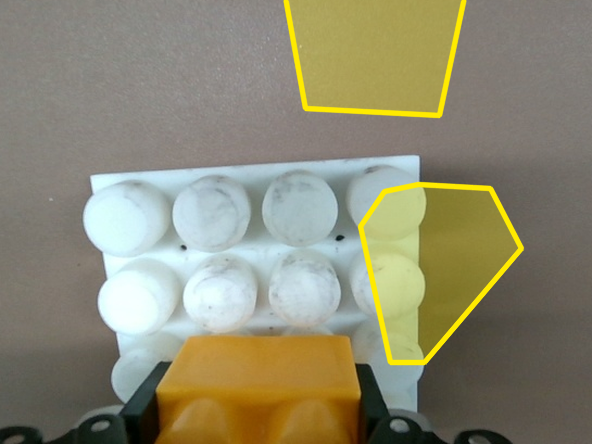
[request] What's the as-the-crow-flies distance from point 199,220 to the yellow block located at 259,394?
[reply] 59 millimetres
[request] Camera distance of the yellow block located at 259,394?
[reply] 122 millimetres
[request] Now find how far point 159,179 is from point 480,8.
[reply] 130 millimetres
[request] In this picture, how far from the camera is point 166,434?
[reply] 113 millimetres
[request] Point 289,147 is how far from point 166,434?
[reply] 102 millimetres
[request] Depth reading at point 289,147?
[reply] 157 millimetres
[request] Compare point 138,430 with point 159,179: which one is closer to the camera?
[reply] point 138,430
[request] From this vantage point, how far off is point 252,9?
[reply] 144 millimetres
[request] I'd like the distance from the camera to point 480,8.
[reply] 147 millimetres
